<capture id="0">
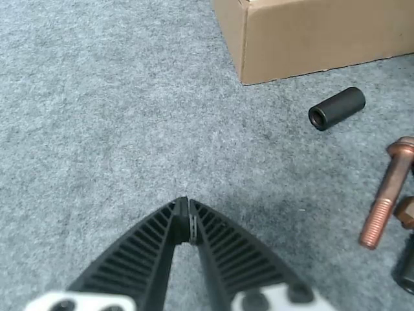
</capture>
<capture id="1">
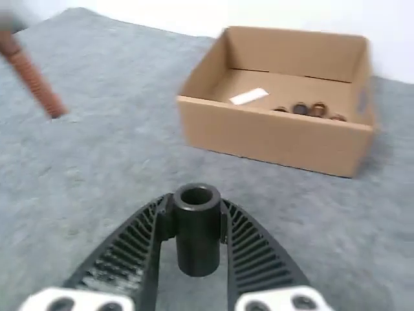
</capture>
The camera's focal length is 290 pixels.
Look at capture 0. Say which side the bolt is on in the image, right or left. right
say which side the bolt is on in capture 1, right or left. left
